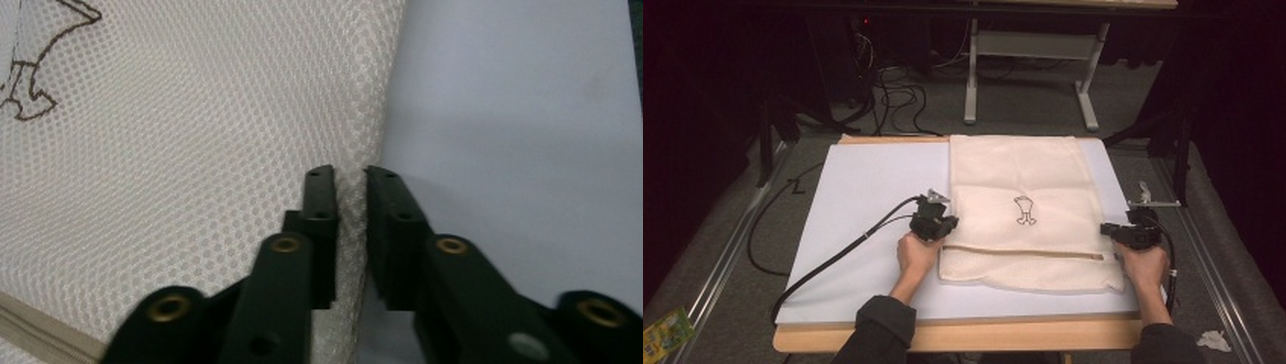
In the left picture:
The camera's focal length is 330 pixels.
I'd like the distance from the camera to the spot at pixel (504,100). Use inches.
Somewhere near 5.0 inches.
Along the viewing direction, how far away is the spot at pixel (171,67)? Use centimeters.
Somewhere near 16.7 centimeters.
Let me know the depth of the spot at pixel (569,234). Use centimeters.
It's roughly 10.6 centimeters from the lens.
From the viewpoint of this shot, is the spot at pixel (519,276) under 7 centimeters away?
No
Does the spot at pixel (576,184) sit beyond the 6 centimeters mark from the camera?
Yes
